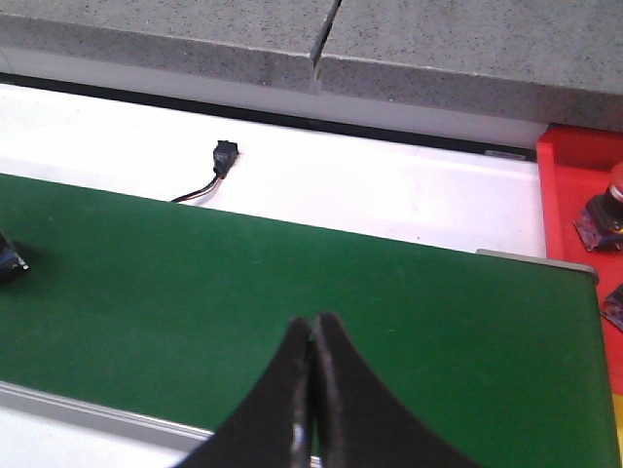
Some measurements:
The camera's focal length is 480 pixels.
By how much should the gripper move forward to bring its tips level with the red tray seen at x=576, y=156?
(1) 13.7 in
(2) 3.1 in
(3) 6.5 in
1
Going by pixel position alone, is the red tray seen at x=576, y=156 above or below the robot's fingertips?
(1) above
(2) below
1
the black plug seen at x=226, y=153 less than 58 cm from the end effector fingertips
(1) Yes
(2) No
1
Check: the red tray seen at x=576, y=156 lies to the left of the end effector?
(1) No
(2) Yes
1
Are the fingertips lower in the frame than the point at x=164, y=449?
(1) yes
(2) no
2
